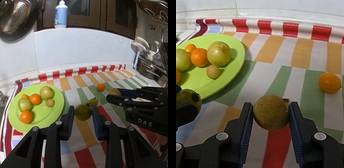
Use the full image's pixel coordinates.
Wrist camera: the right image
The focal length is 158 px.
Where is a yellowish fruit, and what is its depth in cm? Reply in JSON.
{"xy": [271, 112], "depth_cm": 10.7}
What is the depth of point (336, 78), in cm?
23.3
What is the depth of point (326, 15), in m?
0.346
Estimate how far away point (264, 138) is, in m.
0.193
